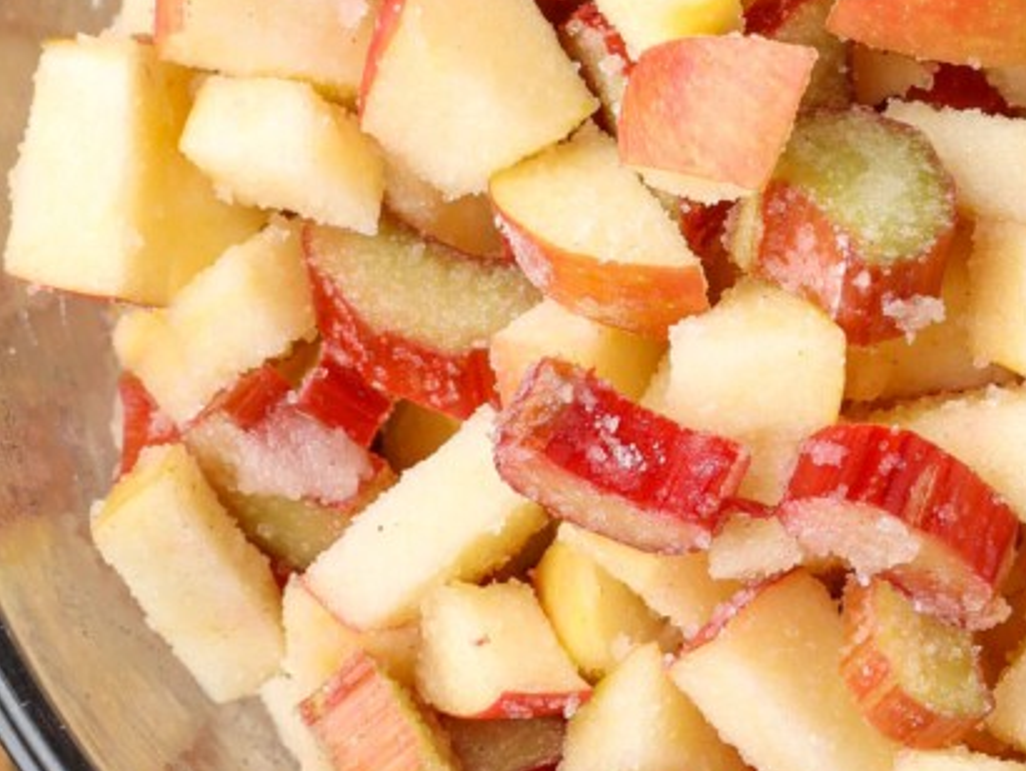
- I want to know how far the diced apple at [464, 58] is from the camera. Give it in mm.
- Around 406 millimeters.
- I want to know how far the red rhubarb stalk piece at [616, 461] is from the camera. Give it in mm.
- Around 397 millimeters.
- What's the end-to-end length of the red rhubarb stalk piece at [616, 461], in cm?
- Roughly 2.5 centimeters at its longest.
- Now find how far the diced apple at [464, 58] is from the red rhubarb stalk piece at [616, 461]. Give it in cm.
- Estimated: 4.6 centimeters.
